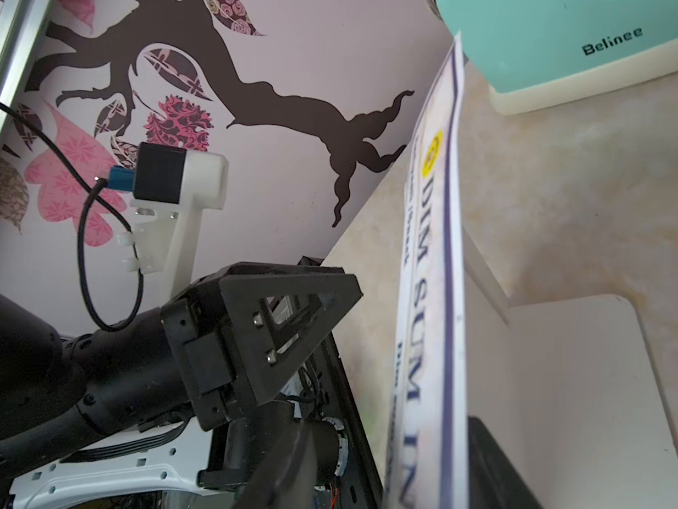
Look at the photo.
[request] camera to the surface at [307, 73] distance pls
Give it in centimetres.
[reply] 51.5 cm
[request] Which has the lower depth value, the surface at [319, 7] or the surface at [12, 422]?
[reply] the surface at [12, 422]
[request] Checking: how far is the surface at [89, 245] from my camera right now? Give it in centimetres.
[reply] 58.2 cm
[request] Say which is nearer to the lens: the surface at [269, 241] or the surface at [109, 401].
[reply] the surface at [109, 401]
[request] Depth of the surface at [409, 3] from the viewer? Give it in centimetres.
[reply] 49.0 cm
